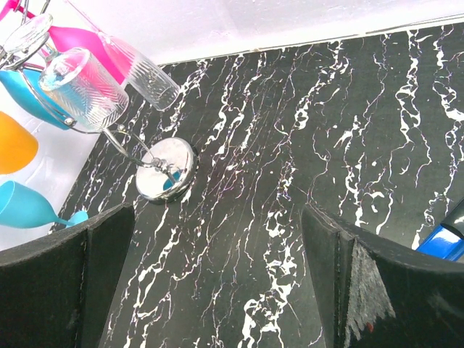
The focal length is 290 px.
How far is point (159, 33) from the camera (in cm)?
72.6
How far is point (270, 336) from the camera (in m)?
0.369
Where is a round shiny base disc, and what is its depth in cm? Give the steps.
Position in the image: (155, 186)
Endpoints: (151, 200), (182, 139)
Size in pixels = √((182 − 151)² + (200 − 139)²) = 68 px
True size ≈ 13.6 cm
Distance from the camera = focal length × true size / size in pixels = 290 × 13.6 / 68 = 58.0 cm
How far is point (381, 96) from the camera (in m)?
0.444
